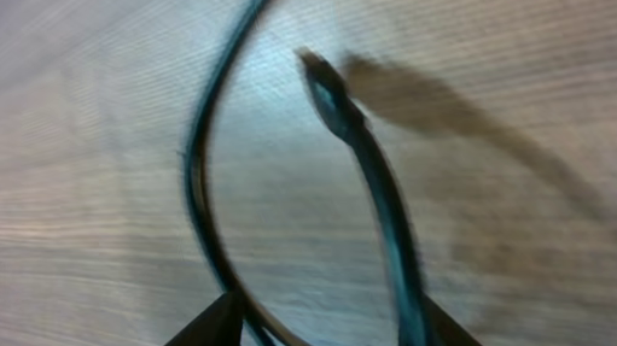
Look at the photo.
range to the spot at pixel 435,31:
105 mm.
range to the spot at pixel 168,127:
173 mm.
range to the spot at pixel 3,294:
301 mm.
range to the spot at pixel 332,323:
137 mm.
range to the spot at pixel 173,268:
183 mm.
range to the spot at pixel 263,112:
142 mm.
